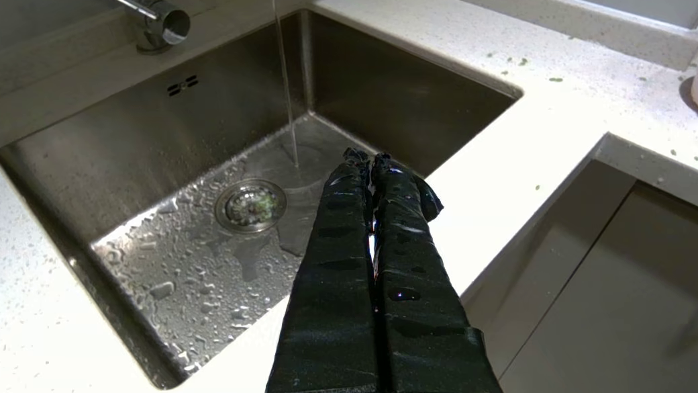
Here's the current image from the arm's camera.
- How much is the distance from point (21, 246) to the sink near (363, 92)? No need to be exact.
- around 54 cm
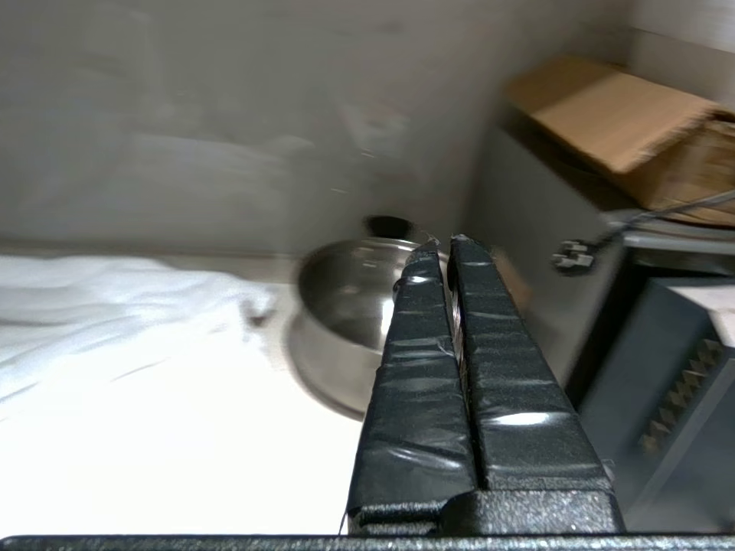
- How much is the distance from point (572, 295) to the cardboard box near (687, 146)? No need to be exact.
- around 17 cm
